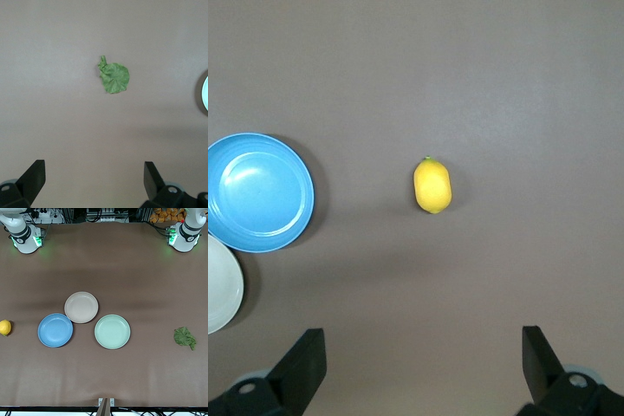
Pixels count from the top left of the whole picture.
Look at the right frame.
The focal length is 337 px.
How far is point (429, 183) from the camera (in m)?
0.52
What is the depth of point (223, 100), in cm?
54.3
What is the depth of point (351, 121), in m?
0.56
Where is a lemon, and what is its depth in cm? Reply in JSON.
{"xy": [433, 185], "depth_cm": 51.5}
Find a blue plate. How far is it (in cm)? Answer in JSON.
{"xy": [252, 193], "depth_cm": 55.7}
